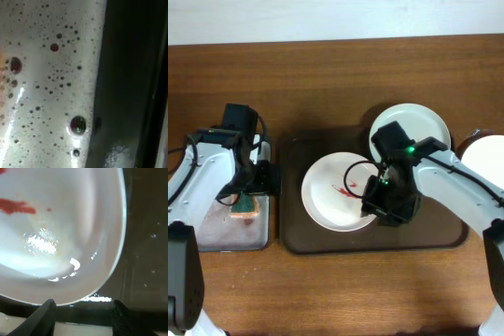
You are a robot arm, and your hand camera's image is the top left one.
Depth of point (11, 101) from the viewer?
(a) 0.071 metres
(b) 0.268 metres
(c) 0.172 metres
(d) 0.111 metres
(d)
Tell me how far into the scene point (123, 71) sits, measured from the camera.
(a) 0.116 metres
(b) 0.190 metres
(a)
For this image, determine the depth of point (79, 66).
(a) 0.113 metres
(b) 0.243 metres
(a)
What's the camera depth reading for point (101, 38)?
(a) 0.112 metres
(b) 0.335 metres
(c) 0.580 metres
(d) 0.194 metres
(a)
